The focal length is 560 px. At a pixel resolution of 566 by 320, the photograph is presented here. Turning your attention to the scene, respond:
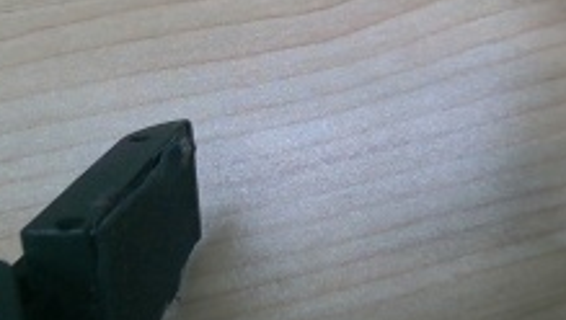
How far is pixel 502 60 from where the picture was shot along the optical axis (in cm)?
12.0

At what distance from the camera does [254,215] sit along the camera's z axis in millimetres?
112

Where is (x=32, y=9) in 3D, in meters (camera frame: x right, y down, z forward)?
(-0.058, -0.036, 0.137)

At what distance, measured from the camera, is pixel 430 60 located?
0.121 meters

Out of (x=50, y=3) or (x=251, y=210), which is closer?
(x=251, y=210)

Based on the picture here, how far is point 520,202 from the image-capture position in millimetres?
107

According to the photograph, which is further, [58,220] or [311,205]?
[311,205]

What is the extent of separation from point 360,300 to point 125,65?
0.072m

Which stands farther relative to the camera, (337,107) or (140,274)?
(337,107)

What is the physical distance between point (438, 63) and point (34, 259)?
0.089m

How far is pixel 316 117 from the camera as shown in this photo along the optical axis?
0.119 metres

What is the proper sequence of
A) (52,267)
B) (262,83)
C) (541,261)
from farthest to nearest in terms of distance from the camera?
(262,83)
(541,261)
(52,267)

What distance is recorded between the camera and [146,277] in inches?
3.07

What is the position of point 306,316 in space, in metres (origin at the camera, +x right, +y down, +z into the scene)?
(0.005, 0.028, 0.103)

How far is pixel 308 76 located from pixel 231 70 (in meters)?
0.017

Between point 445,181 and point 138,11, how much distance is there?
0.080 metres

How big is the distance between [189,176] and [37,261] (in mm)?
29

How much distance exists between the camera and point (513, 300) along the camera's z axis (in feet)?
0.329

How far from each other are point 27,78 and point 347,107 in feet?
0.232

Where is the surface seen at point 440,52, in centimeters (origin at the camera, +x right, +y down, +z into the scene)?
(3.6, -2.4, 12.2)

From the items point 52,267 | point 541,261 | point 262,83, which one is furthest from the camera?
point 262,83

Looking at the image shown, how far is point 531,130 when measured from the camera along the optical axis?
113 millimetres

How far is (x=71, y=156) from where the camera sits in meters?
0.120
